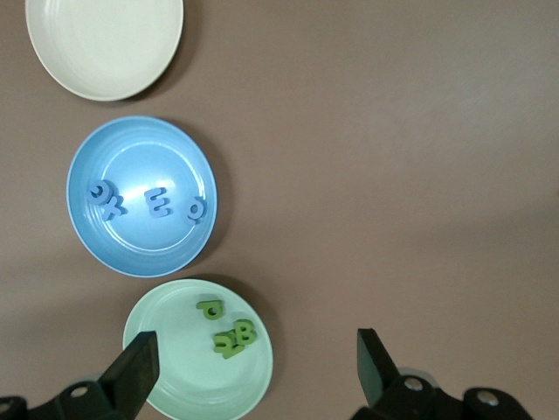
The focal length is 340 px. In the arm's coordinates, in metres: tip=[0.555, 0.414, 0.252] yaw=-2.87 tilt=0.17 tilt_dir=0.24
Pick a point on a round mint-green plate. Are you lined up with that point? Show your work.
Round mint-green plate: at (201, 385)
Where the gripper would land: (305, 236)
Error right in the picture ≈ -0.140 m
Error up in the picture ≈ -0.206 m
Picture right, in the arm's axes = (cos(yaw), sin(yaw)) = (cos(-2.87), sin(-2.87)) = (-0.963, -0.268)
Picture up, in the arm's axes = (-sin(yaw), cos(yaw)) = (0.268, -0.963)
Move = error right × picture right + error up × picture up = -0.140 × (-0.963, -0.268) + (-0.206) × (0.268, -0.963) = (0.080, 0.236) m
New position = tip + move = (0.555, 0.414) + (0.080, 0.236) = (0.635, 0.650) m
Length of the move = √(0.080² + 0.236²) = 0.249 m
Lined up (within 0.02 m)? 0.249 ≥ 0.02, so no
